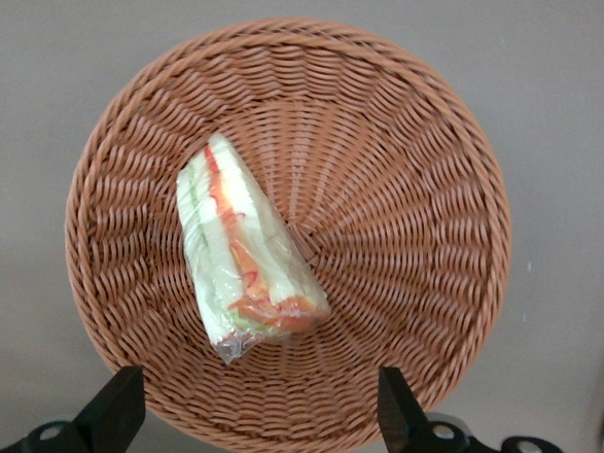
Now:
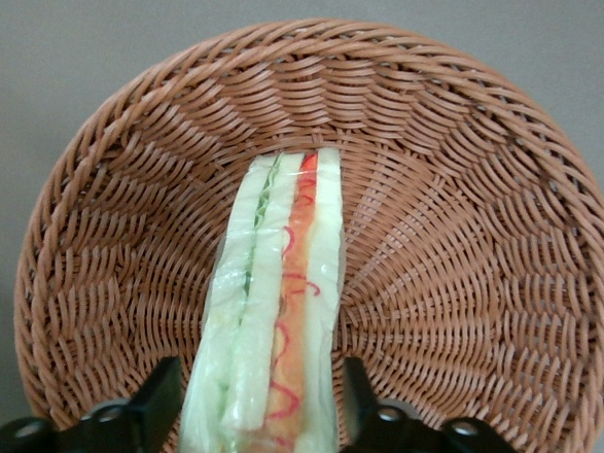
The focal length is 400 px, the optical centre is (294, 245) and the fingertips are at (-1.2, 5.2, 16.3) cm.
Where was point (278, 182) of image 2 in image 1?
[196, 176]
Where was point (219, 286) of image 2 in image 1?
[190, 251]
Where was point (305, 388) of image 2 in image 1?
[258, 263]
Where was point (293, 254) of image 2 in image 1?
[221, 206]
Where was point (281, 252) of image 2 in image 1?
[214, 211]
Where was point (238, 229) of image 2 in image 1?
[185, 216]
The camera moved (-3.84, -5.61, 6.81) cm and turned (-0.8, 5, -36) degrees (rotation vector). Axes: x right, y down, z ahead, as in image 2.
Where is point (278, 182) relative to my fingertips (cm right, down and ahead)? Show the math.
Match in image 1: (196, 176)
Lens distortion: small
Without the rotation = (196, 176) rotated by (0.8, -5, 36) degrees = (223, 113)
Shift in y = 113 - 182 = -69 px
Pixels from centre = 113 - 245 = -132 px
Depth = (focal length * move down - pixels from centre * move ahead) / shift = (400 * (-5.61) - (-132) * 6.81) / (-69) = (-2244 - (-898.92)) / (-69) = -1345.08 / (-69) = 19.5 cm
Right of the camera = (x - centre x) * depth / focal length = (278 - 294) * 19.5 / 400 = -0.8 cm
Down from the camera = (y - centre y) * depth / focal length = (182 - 245) * 19.5 / 400 = -3.1 cm
From the fingertips = (right, down, depth) - fingertips = (-0.8, -3.1, 19.5) - (-1.2, 5.2, 16.3) = (0.4, -8.3, 3.2) cm
Would the fingertips close on that exact spot? no
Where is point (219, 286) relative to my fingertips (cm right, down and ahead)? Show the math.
Match in image 1: (190, 251)
Lens distortion: small
Without the rotation = (190, 251) rotated by (0.8, -5, 36) degrees = (173, 171)
Shift in y = 171 - 286 = -115 px
Pixels from centre = 171 - 245 = -74 px
Depth = (focal length * move down - pixels from centre * move ahead) / shift = (400 * (-5.61) - (-74) * 6.81) / (-115) = (-2244 - (-503.94)) / (-115) = -1740.06 / (-115) = 15.1 cm
Right of the camera = (x - centre x) * depth / focal length = (219 - 294) * 15.1 / 400 = -2.8 cm
Down from the camera = (y - centre y) * depth / focal length = (286 - 245) * 15.1 / 400 = 1.5 cm
From the fingertips = (right, down, depth) - fingertips = (-2.8, 1.5, 15.1) - (-1.2, 5.2, 16.3) = (-1.6, -3.7, -1.2) cm
Would the fingertips close on that exact spot? no
